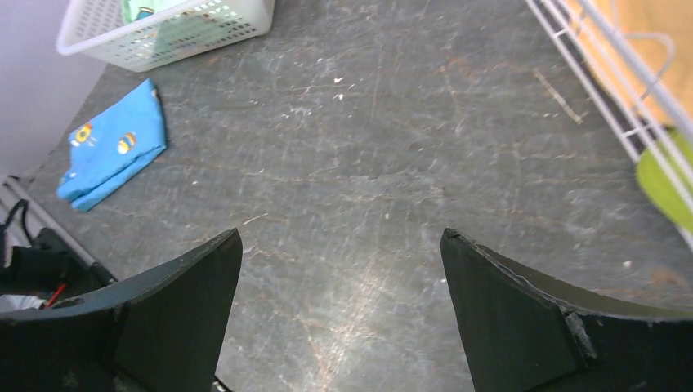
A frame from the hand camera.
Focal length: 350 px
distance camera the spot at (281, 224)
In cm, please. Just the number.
38.8
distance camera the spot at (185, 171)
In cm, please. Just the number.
47.6
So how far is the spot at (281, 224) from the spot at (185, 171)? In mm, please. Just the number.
182
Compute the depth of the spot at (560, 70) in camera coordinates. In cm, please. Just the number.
32.2
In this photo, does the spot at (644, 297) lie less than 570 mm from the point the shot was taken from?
Yep
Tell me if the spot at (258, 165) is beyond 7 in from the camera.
Yep
